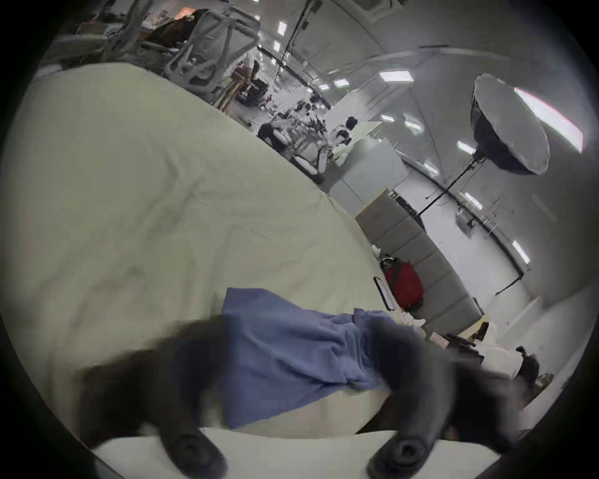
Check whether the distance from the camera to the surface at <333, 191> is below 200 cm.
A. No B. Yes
A
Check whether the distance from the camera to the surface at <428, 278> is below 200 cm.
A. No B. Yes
B
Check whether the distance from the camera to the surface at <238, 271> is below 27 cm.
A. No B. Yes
B
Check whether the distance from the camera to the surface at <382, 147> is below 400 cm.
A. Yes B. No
A
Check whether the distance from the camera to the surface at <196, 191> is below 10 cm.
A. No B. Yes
A
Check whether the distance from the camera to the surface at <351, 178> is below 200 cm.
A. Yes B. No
B
